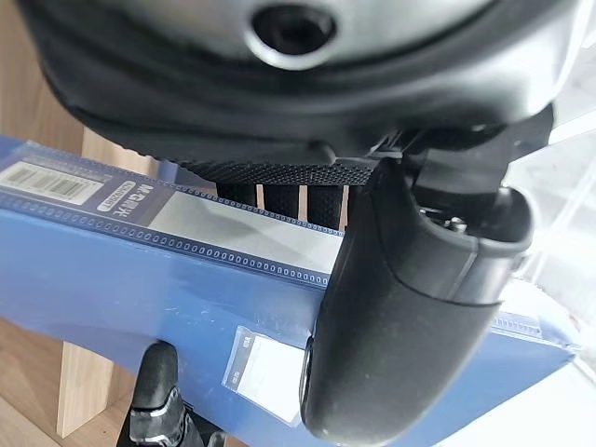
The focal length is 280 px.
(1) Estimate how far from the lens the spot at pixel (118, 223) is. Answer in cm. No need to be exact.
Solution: 11 centimetres or so.
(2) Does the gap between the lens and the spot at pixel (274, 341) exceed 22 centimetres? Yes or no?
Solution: no
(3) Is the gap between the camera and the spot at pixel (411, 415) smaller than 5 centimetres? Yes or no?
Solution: no
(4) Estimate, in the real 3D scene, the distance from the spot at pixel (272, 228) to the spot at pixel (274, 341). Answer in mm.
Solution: I'd say 53 millimetres.
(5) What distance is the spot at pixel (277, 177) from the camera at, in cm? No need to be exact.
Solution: Approximately 10 centimetres.
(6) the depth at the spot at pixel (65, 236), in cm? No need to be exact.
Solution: 11 centimetres from the camera.
